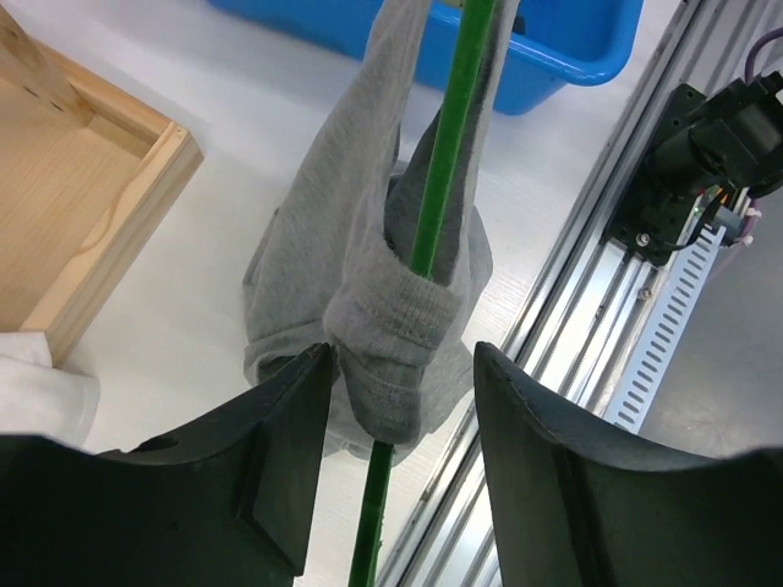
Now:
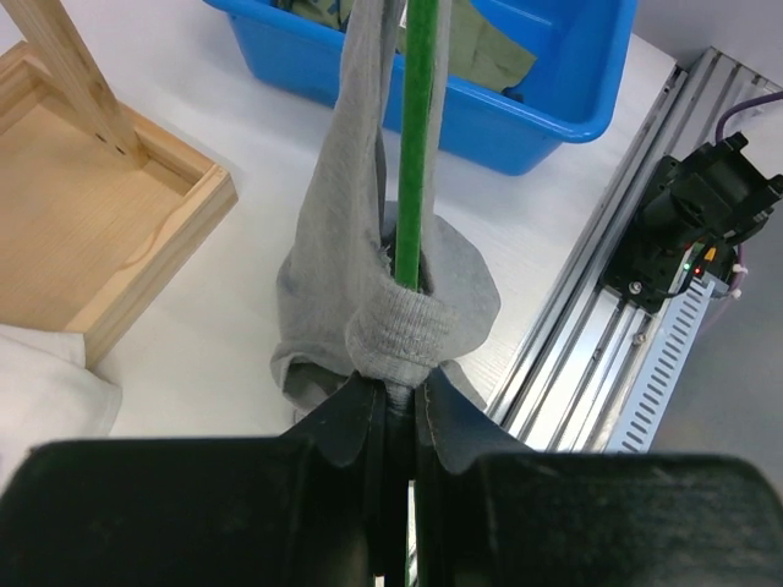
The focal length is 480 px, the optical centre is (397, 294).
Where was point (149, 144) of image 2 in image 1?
[91, 99]
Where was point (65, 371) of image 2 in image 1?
[30, 374]
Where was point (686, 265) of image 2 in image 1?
[697, 211]
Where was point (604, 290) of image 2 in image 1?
[610, 242]
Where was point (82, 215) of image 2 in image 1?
[24, 187]
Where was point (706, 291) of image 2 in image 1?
[716, 238]
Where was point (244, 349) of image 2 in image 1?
[226, 329]
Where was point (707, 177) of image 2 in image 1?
[735, 125]
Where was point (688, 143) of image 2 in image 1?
[707, 67]
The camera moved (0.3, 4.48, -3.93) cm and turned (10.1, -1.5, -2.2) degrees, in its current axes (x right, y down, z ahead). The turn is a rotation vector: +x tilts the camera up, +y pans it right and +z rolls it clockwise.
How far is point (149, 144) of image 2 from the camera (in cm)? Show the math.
In image 1: (91, 99)
Lens distortion: small
Corrected for the turn = (91, 99) rotated by (-10.1, 1.5, 2.2) degrees = (130, 184)
Parallax in y = 184 - 144 = 40 px
Pixels from centre = 184 - 294 = -110 px
Depth = (focal length * move down - pixels from centre * move ahead) / parallax = (480 * 4.48 - (-110) * (-3.93)) / 40 = (2150.4 - 432.3) / 40 = 1718.1 / 40 = 43.0 cm
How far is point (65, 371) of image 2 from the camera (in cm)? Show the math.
In image 1: (30, 374)
Lens distortion: small
Corrected for the turn = (30, 374) rotated by (-10.1, 1.5, 2.2) degrees = (30, 447)
Parallax in y = 447 - 371 = 76 px
Pixels from centre = 447 - 294 = 153 px
Depth = (focal length * move down - pixels from centre * move ahead) / parallax = (480 * 4.48 - 153 * (-3.93)) / 76 = (2150.4 - (-601.29)) / 76 = 2751.69 / 76 = 36.2 cm
